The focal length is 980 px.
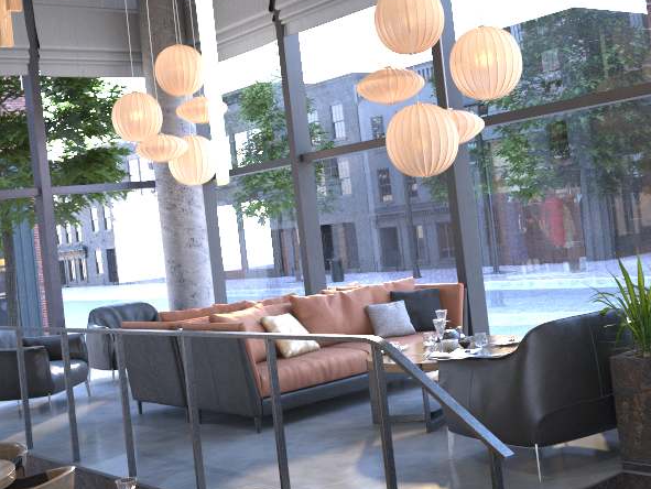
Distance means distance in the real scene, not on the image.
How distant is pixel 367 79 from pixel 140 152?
2.95 meters

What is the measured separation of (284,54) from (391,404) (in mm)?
3950

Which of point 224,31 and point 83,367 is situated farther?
point 224,31

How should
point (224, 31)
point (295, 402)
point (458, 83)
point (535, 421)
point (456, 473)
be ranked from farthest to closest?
point (224, 31), point (295, 402), point (458, 83), point (456, 473), point (535, 421)

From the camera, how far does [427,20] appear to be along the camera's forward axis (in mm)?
6252

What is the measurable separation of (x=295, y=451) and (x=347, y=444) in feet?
1.03

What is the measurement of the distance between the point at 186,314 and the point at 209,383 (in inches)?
31.5

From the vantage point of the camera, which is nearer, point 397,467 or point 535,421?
point 535,421

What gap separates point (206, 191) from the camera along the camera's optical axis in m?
11.0

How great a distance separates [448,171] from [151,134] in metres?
2.95

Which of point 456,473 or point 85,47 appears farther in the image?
point 85,47

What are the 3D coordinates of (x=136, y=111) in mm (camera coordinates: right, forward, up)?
(-1746, 9009, 1226)

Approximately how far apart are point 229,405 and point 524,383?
263 centimetres

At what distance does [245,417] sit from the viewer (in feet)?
23.6

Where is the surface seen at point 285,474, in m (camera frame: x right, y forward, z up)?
(-0.18, 4.58, -1.06)

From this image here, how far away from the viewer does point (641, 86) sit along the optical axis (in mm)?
6505

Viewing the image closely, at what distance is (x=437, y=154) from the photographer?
6086 millimetres

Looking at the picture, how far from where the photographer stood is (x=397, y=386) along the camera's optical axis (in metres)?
7.77

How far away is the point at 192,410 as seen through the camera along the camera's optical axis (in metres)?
5.17

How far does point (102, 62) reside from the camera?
1055 cm

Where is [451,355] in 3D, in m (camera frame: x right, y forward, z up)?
(0.65, 5.09, -0.57)

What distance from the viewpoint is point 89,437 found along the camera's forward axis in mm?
7127

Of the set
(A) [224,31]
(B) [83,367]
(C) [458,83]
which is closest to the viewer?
(C) [458,83]
